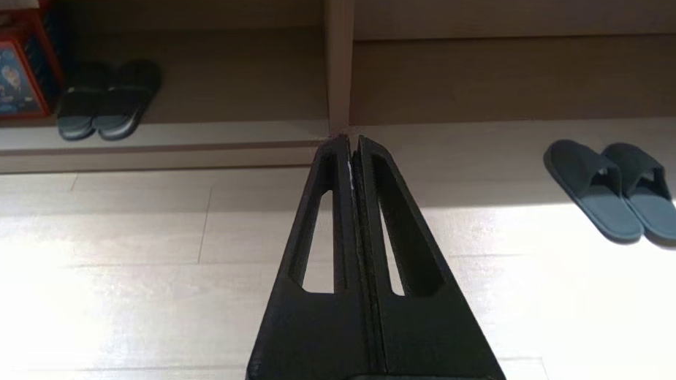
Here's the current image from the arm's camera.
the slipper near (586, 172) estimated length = 259 mm.
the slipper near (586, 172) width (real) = 118 mm.
